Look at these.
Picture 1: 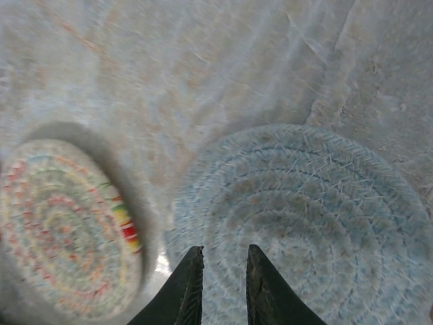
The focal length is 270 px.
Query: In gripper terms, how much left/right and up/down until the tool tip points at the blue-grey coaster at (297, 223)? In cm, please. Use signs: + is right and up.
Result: [+2.8, +0.8]
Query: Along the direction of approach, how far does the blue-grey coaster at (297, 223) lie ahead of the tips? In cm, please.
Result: 1.0
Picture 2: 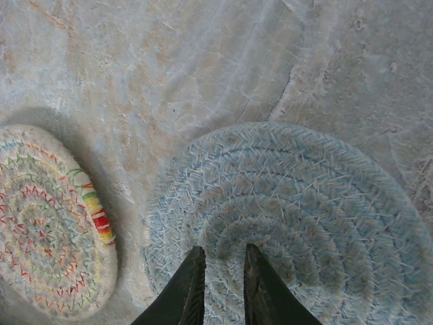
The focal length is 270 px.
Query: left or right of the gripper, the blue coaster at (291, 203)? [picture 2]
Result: right
